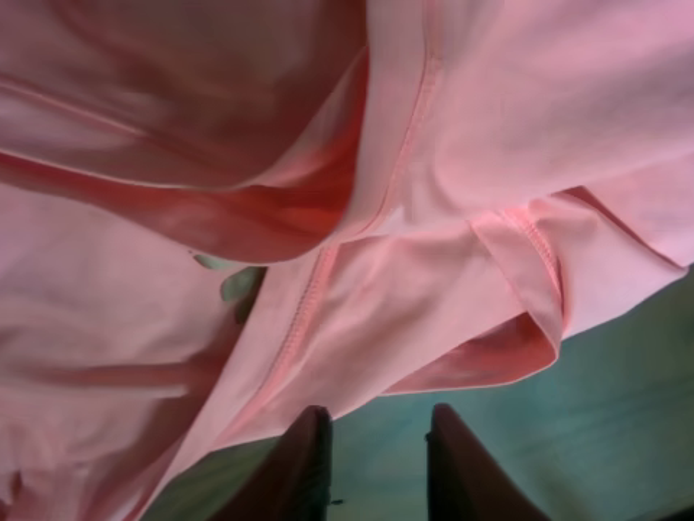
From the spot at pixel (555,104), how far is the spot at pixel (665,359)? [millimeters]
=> 159 mm
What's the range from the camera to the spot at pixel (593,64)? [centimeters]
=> 14.2 cm
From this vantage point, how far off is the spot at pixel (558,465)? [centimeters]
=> 25.3 cm
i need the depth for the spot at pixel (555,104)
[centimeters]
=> 14.4 cm
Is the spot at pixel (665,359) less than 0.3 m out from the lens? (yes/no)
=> Yes
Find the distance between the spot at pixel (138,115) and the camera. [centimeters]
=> 14.8 cm
